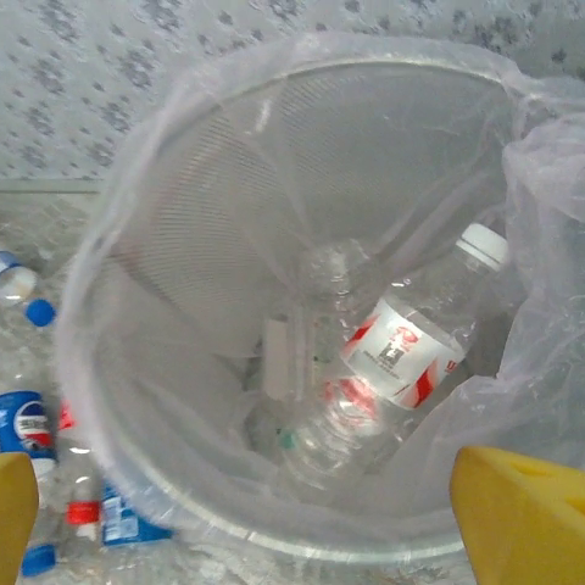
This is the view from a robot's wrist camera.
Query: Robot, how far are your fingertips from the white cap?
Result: About 25.4 centimeters.
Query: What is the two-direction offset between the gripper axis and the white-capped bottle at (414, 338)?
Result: 10.8 centimeters to the right and 7.8 centimeters down.
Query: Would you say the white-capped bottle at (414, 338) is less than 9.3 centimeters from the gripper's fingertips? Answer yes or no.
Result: No.
